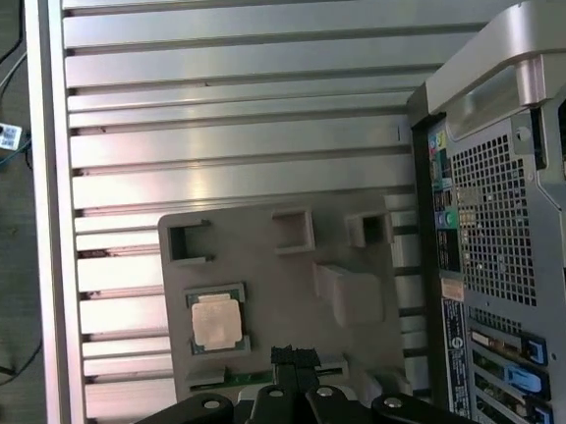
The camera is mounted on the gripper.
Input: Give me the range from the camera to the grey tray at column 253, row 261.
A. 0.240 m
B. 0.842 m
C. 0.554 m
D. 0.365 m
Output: D. 0.365 m
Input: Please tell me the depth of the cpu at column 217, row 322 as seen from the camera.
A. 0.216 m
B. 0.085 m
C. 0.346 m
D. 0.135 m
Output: C. 0.346 m
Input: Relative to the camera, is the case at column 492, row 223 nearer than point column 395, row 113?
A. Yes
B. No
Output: A. Yes
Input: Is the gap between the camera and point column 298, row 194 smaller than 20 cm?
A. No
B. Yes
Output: A. No
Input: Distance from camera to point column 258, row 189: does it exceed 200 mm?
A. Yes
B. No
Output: A. Yes
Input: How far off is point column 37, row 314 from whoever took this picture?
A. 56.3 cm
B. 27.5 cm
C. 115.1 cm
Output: C. 115.1 cm
